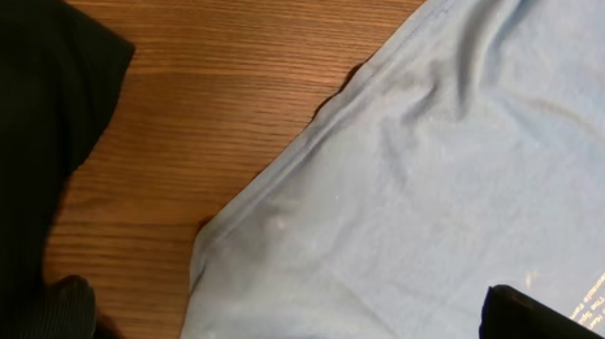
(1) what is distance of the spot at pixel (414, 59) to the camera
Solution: 29.4 centimeters
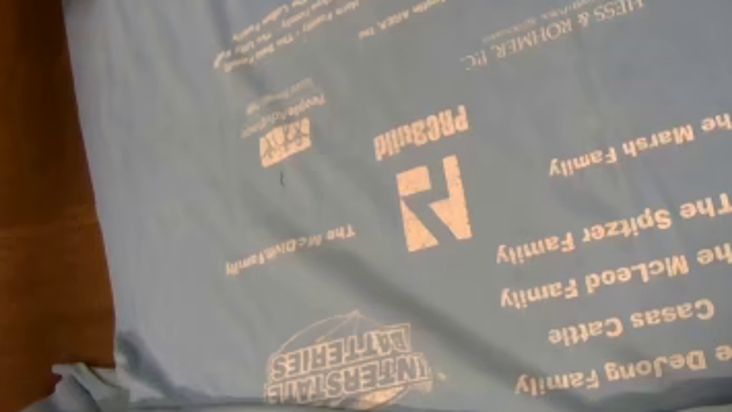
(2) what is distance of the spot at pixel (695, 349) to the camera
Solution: 25.8 centimeters
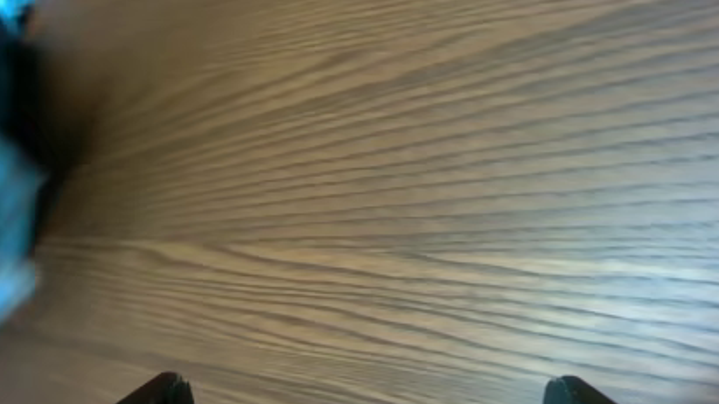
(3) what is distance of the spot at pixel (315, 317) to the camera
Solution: 31.1 centimeters
